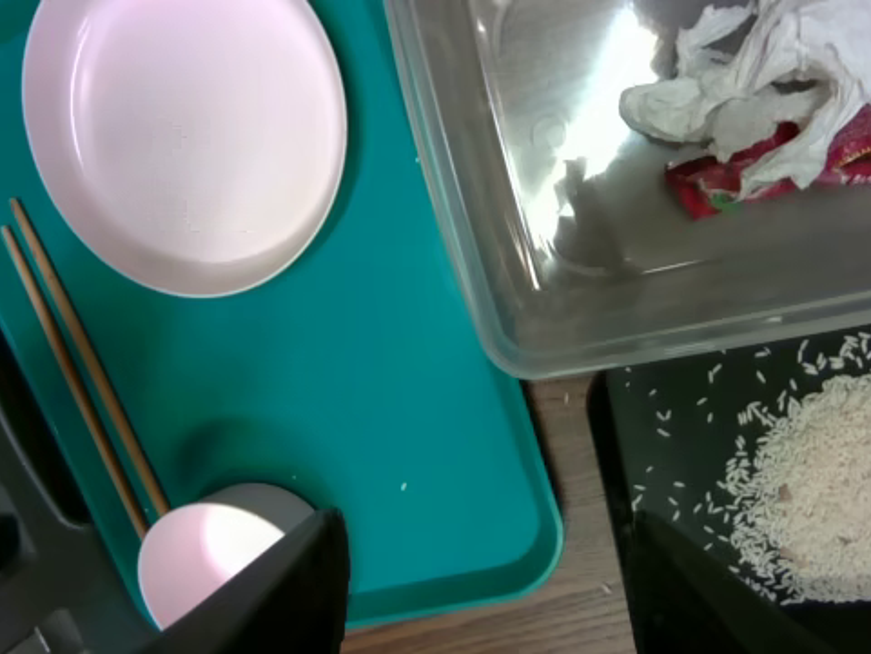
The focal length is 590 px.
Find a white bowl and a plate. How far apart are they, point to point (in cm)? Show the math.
White bowl: pixel (205, 542), depth ≈ 37.1 cm
Plate: pixel (185, 89), depth ≈ 31.6 cm
Offset in the image plane ≈ 26.5 cm
Depth offset = 37.1 - 31.6 = 5.5 cm
Total distance = √(offset in the image plane² + depth offset²) = √(26.5² + 5.5²) = 27.1 cm
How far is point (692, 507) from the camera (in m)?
0.326
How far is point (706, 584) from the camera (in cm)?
6.8
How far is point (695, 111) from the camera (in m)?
0.257
